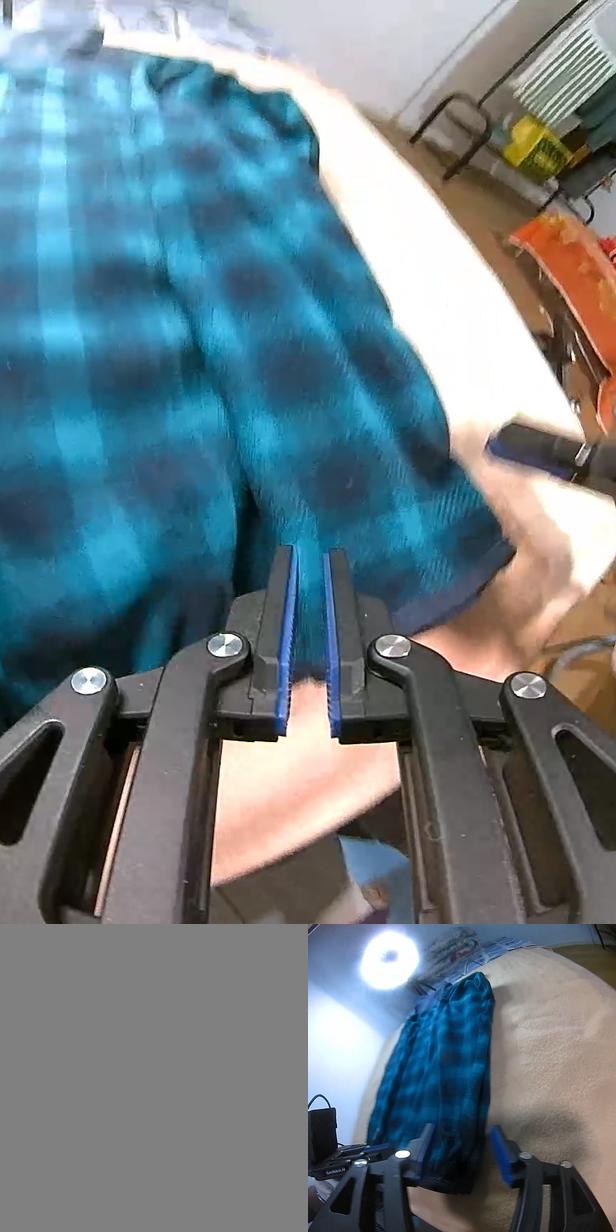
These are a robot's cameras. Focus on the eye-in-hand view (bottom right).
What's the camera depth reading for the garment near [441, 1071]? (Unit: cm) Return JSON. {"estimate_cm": 22.5}
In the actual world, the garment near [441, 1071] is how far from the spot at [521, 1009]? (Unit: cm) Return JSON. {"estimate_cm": 17.8}
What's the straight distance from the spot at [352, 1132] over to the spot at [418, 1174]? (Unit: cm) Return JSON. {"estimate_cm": 71.4}
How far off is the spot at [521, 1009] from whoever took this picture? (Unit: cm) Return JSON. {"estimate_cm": 22.5}
